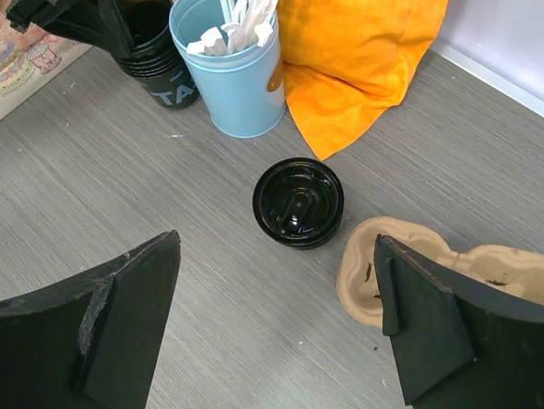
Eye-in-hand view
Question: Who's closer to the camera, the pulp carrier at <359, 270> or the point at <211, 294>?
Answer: pulp carrier at <359, 270>

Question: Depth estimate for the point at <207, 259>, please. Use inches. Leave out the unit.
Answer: 17

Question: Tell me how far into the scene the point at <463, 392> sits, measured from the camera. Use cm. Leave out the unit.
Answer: 8

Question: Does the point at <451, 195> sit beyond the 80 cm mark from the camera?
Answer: No.

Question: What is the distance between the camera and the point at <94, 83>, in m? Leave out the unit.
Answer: 0.54

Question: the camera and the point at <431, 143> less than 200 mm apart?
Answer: No.

